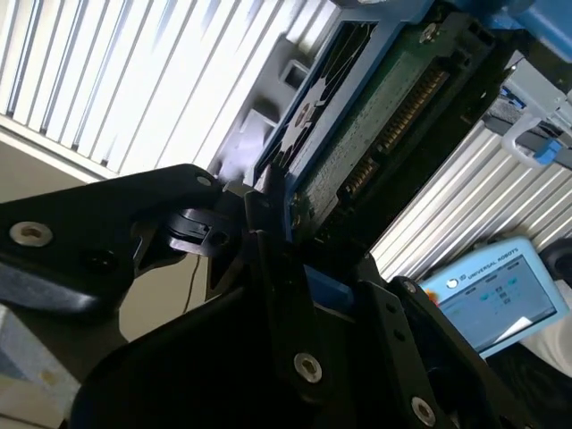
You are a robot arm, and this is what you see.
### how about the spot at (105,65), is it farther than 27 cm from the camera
yes

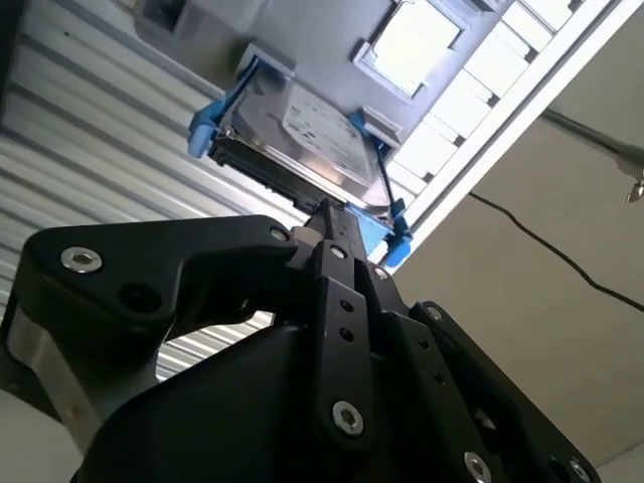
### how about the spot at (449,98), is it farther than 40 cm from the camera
no

